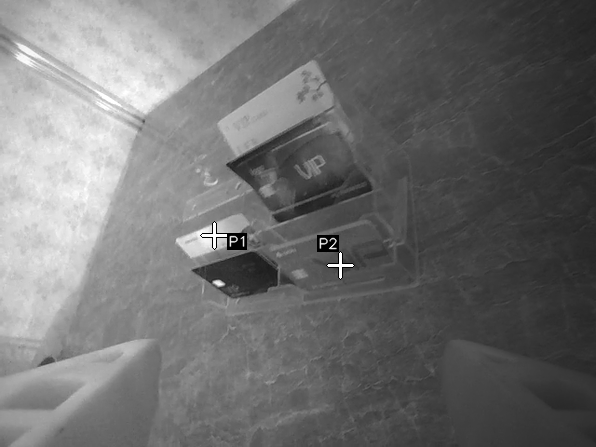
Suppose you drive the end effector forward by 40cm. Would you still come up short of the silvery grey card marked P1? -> no
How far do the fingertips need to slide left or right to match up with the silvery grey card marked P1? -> 7.2cm to the left to line up with the silvery grey card marked P1.
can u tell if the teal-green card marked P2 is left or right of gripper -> My answer: right.
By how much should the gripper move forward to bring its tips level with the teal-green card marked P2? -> Still 14.2cm.
